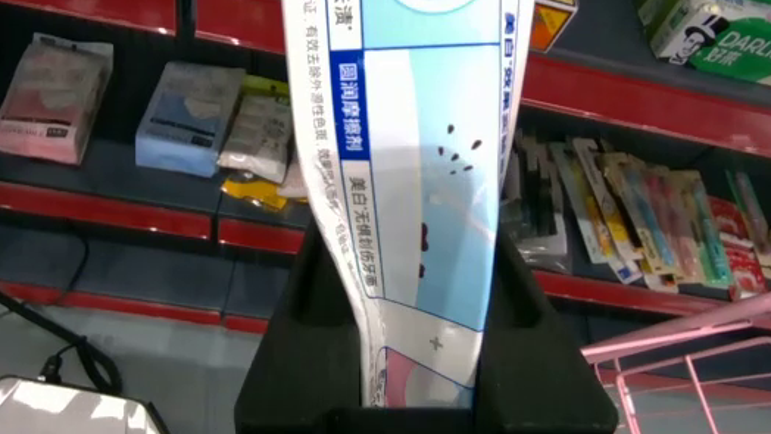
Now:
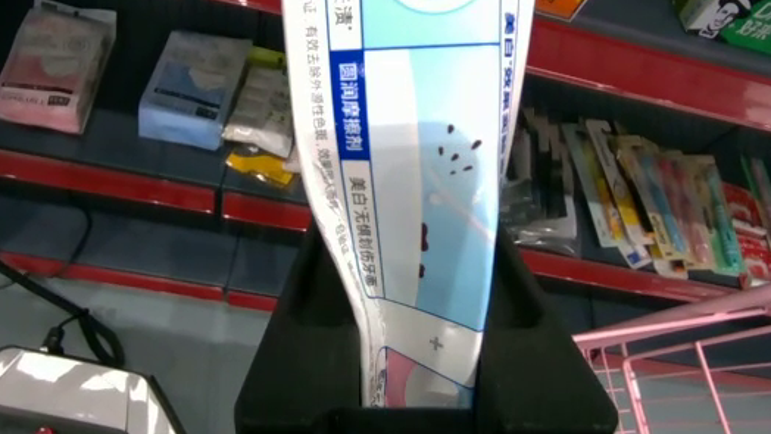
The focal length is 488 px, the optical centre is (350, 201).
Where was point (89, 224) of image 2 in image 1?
[86, 252]
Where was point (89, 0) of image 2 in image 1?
[86, 35]
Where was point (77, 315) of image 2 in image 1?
[75, 343]
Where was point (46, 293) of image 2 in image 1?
[43, 321]
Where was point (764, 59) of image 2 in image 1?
[732, 83]
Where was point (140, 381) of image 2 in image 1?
[138, 408]
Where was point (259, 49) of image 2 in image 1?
[253, 77]
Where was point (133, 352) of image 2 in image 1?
[130, 379]
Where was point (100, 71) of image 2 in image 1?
[98, 102]
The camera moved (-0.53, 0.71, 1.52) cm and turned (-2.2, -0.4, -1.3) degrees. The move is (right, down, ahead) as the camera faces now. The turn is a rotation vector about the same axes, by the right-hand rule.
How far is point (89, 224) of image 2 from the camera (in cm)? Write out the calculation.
In image 1: (86, 252)
Lens distortion: small
Corrected for the turn = (86, 252) rotated by (2.2, 0.4, 1.3) degrees = (90, 227)
Shift in y = 227 - 224 = 3 px, too small to triangulate
Estimated depth ≈ 106.8 cm
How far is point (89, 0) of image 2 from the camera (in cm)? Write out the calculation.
In image 1: (86, 35)
Lens distortion: small
Corrected for the turn = (86, 35) rotated by (2.2, 0.4, 1.3) degrees = (91, 8)
Shift in y = 8 - 0 = 8 px, too small to triangulate
Estimated depth ≈ 80.2 cm
